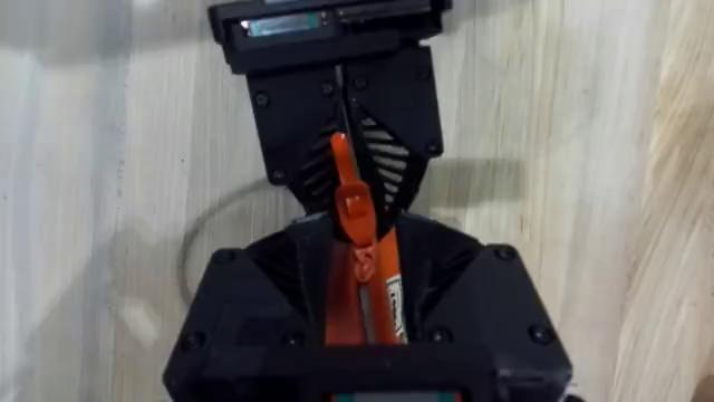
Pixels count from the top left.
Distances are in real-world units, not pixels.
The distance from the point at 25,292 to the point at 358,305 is 250 mm.
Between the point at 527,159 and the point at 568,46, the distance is 82 mm.
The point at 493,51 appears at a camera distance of 280 mm.
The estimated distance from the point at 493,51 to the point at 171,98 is 224 mm.
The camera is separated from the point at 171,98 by 281 mm.
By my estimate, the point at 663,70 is 282 mm from the camera.
